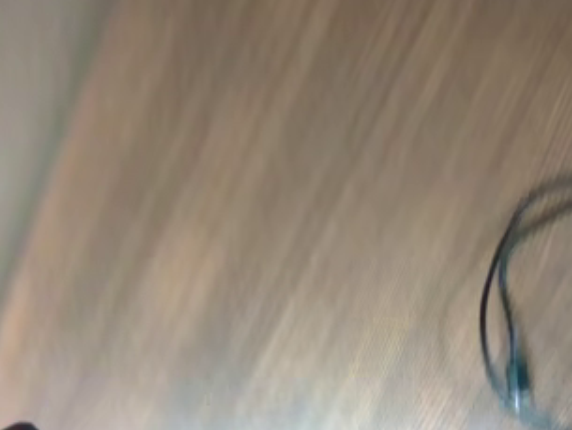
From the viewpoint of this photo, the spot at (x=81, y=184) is 50.2 cm away.
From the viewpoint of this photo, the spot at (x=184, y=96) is 45.6 cm away.
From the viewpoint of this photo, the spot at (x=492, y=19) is 34.8 cm away.
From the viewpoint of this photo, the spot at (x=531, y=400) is 32.5 cm away.
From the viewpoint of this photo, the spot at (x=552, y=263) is 32.4 cm away.
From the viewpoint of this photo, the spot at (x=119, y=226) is 48.1 cm away.
